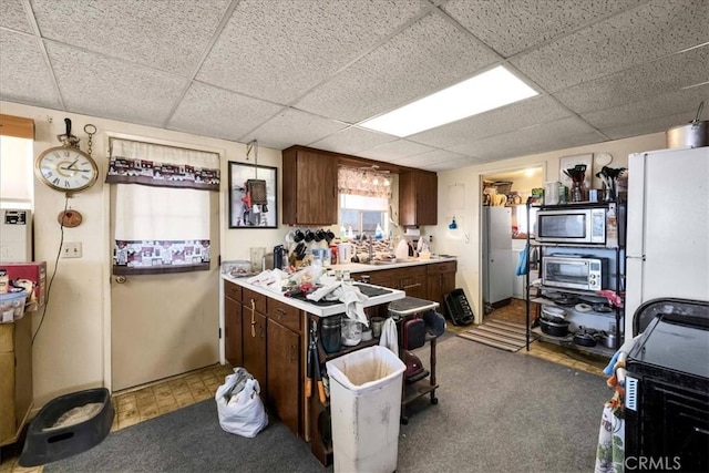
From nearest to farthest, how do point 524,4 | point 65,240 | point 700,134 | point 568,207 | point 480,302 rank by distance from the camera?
point 524,4, point 700,134, point 65,240, point 568,207, point 480,302

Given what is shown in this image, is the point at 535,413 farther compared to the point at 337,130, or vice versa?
the point at 337,130

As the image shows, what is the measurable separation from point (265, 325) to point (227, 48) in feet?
5.67

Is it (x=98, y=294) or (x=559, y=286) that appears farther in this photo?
(x=559, y=286)

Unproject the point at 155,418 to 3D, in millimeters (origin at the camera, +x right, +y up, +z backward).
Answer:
(-1428, -1305, -2135)

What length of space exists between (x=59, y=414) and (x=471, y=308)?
14.2ft

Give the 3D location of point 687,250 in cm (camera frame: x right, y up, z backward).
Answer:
(208, -9, -186)

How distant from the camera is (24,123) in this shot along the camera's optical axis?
2.04 meters

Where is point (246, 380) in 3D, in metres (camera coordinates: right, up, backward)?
(-0.78, -1.04, -2.15)

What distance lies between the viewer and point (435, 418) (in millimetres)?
2102

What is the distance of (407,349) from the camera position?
2062 mm

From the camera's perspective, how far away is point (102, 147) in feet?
7.82

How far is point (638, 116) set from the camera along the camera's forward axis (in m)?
2.36

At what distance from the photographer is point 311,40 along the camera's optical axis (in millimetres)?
1399

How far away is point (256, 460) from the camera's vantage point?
5.65 ft

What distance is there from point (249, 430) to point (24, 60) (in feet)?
7.97

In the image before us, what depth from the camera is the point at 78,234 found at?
7.54 feet

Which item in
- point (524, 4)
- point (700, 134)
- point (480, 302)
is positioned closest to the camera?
point (524, 4)

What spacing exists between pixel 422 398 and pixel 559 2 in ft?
8.29

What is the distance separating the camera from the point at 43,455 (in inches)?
67.6

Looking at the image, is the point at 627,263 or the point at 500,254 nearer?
the point at 627,263

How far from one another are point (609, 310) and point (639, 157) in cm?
161

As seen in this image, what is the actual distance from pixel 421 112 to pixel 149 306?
2822mm
